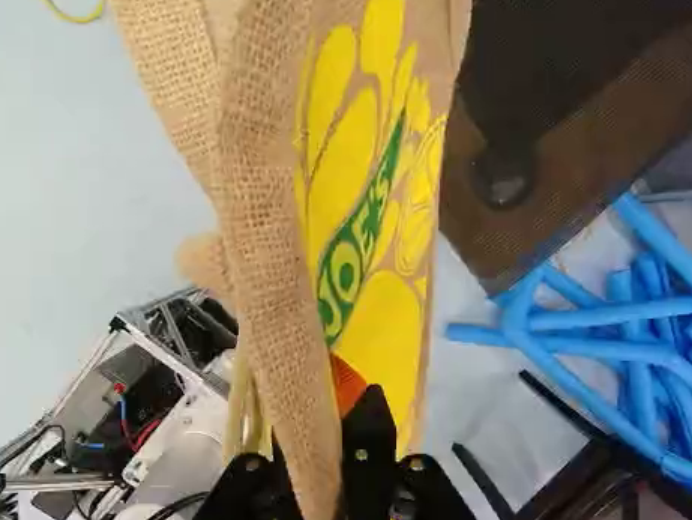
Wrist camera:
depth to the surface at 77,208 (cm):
110.4
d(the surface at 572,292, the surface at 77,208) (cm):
156.0
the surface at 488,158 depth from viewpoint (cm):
53.9
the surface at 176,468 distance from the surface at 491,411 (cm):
108.8
